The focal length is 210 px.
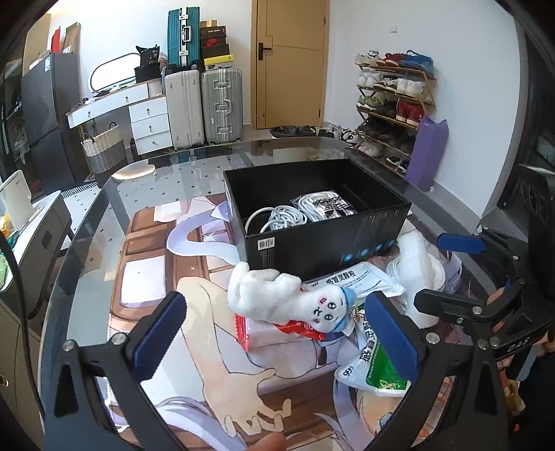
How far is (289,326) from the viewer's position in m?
0.14

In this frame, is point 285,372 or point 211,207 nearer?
point 285,372

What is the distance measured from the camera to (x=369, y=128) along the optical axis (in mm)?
1549

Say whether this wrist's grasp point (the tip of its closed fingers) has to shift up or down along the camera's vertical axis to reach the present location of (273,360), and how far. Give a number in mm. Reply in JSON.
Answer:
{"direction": "down", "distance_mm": 66}

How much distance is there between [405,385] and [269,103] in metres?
2.53

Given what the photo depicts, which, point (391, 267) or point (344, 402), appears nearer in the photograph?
point (344, 402)

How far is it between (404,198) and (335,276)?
110 mm

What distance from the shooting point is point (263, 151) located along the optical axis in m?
0.51

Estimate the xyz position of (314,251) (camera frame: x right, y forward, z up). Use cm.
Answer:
(3.2, 17.8, -1.8)

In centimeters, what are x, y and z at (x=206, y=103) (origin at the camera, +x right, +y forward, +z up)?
(-58.0, 147.7, 105.6)

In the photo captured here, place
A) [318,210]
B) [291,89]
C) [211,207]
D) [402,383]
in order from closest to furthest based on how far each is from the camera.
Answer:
1. [402,383]
2. [318,210]
3. [211,207]
4. [291,89]

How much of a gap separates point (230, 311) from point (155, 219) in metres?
0.19

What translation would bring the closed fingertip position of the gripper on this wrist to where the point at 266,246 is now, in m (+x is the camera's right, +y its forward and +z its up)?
(-0.007, 0.024, 0.023)

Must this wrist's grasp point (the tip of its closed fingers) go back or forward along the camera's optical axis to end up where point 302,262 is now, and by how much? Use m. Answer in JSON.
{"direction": "forward", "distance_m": 0.051}

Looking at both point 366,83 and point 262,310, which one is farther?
point 366,83

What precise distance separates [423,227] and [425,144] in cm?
121.7

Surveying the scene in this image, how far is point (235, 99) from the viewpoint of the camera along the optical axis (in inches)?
59.84

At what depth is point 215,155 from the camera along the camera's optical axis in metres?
0.49

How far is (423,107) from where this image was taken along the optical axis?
3.262ft

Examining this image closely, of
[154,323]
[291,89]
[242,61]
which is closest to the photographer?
[154,323]

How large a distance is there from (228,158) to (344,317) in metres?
0.44

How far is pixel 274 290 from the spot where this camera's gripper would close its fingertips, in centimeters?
0.8

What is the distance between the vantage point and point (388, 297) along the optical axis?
0.580 feet

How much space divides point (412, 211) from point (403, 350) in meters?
0.32

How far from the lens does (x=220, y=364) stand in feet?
0.45

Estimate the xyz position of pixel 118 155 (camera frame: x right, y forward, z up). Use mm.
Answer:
(-1256, 1267, 595)

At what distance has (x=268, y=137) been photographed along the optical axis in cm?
202.0
